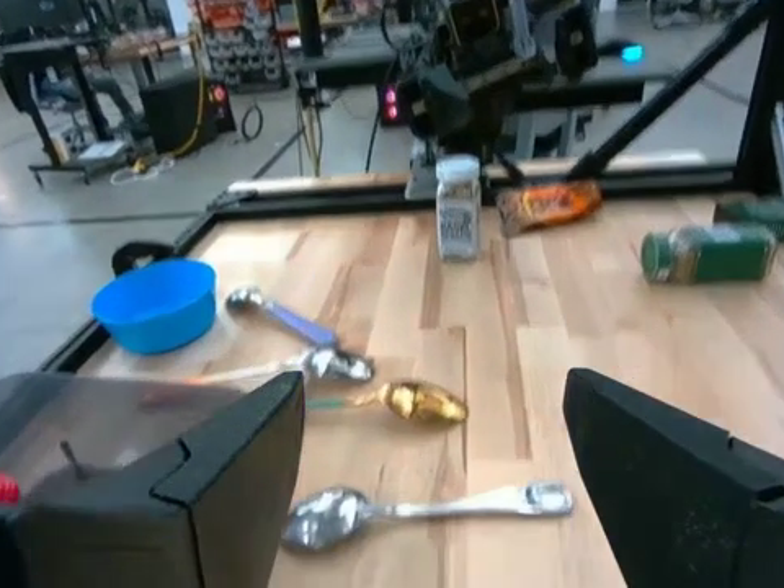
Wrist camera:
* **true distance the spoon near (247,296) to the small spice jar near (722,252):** 46.3 cm
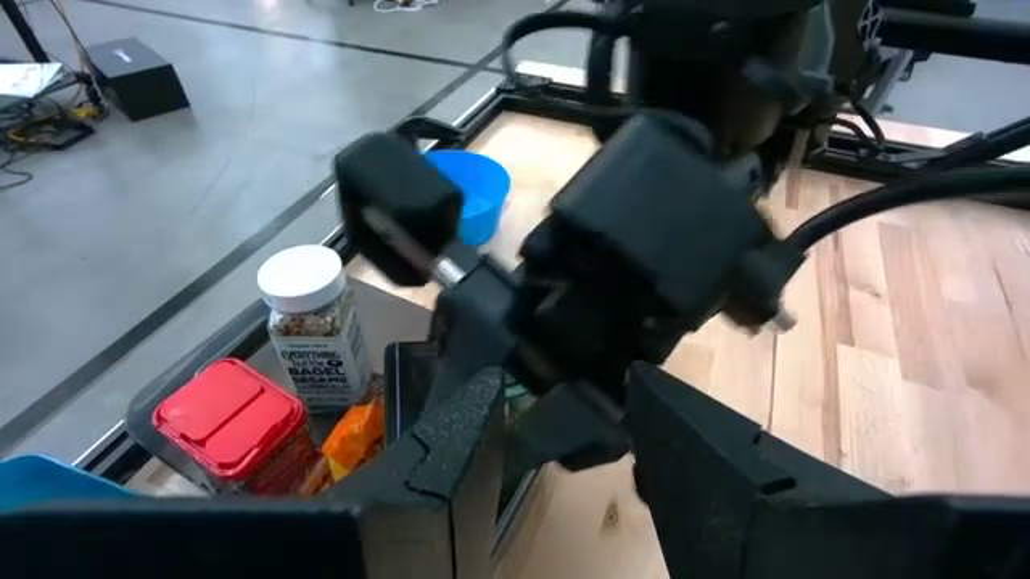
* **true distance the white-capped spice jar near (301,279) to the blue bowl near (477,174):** 26.1 cm
